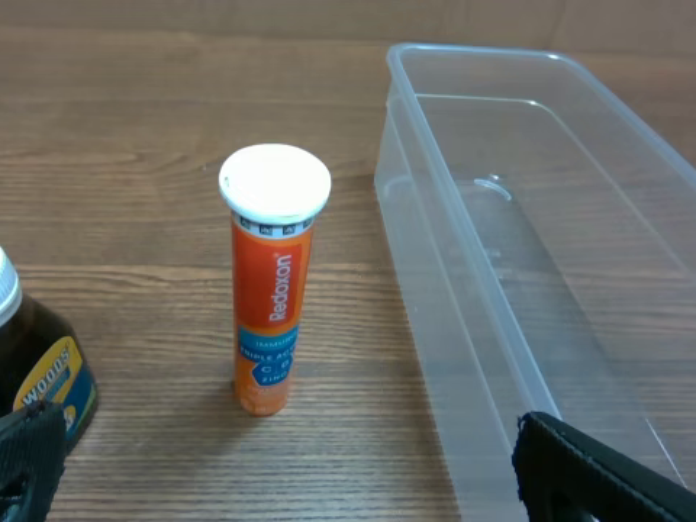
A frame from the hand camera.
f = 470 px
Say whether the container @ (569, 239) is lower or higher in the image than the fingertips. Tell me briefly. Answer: In the image, the container @ (569, 239) appears higher than the fingertips.
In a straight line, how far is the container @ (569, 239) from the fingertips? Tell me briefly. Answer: 29.5 centimetres from the fingertips.
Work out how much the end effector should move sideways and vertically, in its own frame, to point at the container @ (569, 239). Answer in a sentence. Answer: Move the gripper 19.0 centimetres to the right and 5.2 centimetres down.
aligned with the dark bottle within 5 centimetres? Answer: no
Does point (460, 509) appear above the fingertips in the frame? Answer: No.
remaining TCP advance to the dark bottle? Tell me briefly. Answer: 5.8 centimetres.
